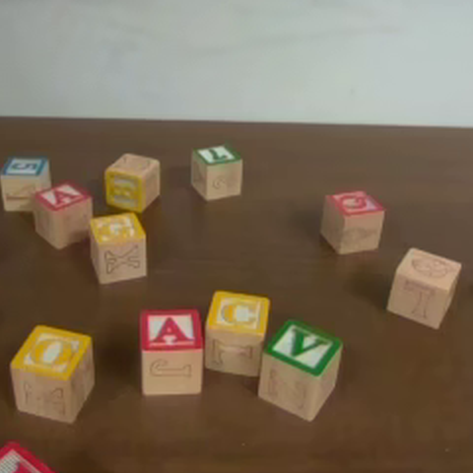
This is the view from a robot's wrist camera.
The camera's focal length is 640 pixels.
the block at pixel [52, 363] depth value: 29.9 cm
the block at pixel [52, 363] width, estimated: 4.2 cm
